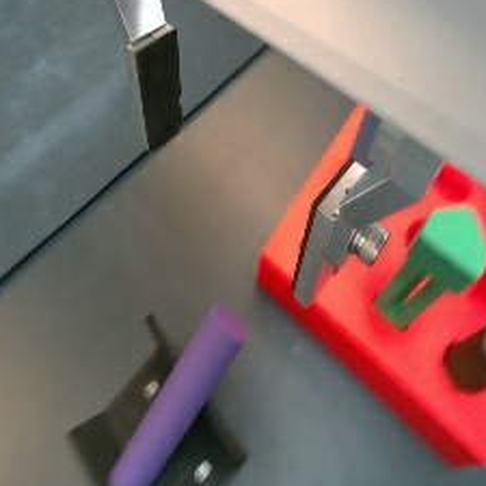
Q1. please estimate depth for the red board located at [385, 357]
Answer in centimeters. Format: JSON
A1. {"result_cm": 29.8}

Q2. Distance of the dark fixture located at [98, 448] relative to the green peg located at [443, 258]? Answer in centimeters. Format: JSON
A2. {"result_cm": 29.8}

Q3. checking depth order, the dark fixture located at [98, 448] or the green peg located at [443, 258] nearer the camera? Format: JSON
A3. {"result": "green peg"}

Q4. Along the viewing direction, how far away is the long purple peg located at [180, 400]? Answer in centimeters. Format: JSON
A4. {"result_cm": 25.5}

